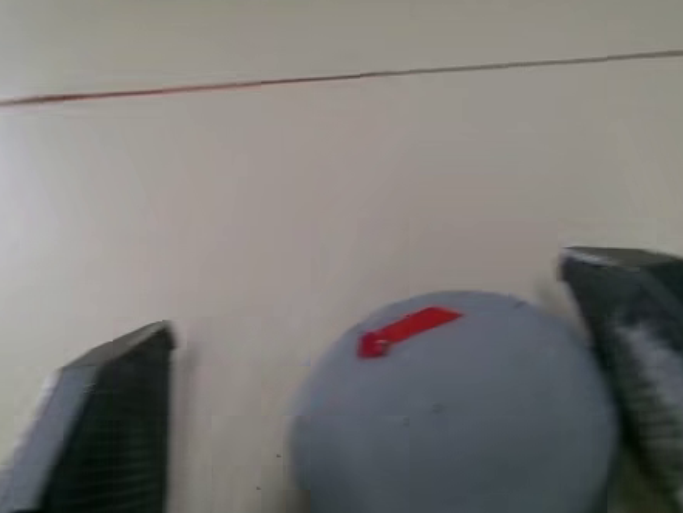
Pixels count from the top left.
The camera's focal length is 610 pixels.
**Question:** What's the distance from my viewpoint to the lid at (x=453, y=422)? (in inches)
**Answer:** 3.2

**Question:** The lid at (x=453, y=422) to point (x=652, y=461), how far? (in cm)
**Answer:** 2.5

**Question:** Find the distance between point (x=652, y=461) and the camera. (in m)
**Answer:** 0.077

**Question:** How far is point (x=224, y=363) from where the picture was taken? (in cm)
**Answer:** 10.9

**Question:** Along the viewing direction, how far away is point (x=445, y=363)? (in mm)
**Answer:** 88

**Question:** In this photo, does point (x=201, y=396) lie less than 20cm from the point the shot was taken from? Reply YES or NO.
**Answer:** YES

